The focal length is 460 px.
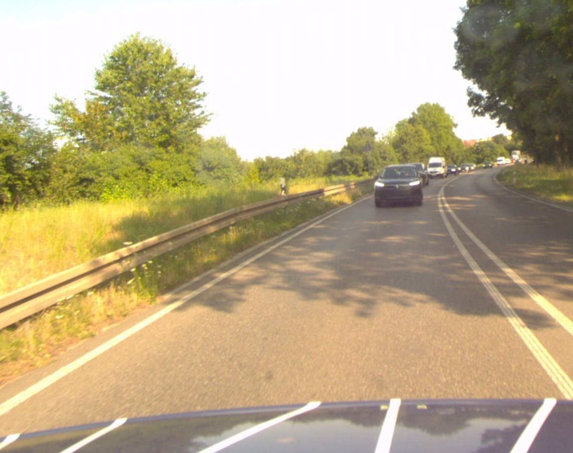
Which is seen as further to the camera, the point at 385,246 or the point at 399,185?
the point at 399,185

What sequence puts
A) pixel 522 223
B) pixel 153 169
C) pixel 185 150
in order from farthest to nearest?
pixel 185 150, pixel 153 169, pixel 522 223

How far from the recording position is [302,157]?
68.8 meters

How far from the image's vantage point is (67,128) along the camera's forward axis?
2425 cm

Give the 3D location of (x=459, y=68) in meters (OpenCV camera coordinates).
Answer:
(11.18, -10.13, 27.04)

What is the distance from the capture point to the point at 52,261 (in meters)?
7.89

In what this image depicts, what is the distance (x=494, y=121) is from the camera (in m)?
49.4

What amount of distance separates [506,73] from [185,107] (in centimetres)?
1833

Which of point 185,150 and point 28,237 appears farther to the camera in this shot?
point 185,150

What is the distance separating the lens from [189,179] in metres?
25.9

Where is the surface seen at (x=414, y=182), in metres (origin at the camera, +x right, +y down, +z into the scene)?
(5.11, -1.68, 17.22)

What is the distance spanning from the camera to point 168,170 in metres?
25.7

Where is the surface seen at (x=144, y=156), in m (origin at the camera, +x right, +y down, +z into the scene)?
(-6.77, -3.68, 25.43)

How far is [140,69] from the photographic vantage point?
2713 cm

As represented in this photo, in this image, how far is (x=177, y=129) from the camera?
27.4 meters

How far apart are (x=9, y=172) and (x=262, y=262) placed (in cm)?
1514

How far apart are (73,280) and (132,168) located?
17462mm

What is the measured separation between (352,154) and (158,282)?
59.6 meters

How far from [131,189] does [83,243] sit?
1473cm

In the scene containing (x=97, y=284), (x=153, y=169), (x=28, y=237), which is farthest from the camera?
(x=153, y=169)

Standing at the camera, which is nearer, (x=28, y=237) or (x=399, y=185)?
(x=28, y=237)

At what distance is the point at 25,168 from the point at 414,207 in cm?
1540

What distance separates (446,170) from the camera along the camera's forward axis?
4824cm
